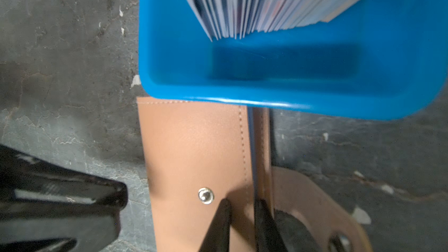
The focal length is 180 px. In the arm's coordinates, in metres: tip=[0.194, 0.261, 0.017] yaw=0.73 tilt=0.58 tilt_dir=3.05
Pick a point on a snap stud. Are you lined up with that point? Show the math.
Snap stud: pixel (205, 195)
Spot straight below the gripper: (246, 207)
Offset right in the picture ≈ -0.023 m
Offset up in the picture ≈ 0.003 m
Picture right, in the arm's axes = (cos(yaw), sin(yaw)) = (cos(0.73), sin(0.73)) = (0.745, 0.667)
Picture up, in the arm's axes = (-sin(yaw), cos(yaw)) = (-0.667, 0.745)
Move = offset right × picture right + offset up × picture up = -0.023 × (0.745, 0.667) + 0.003 × (-0.667, 0.745) = (-0.019, -0.013) m
Target = tip + move = (0.194, 0.261) + (-0.019, -0.013) = (0.175, 0.248) m
Distance to move = √((-0.019)² + (-0.013)²) = 0.023 m
Lined up (within 0.02 m)? 0.023 ≥ 0.02, so no
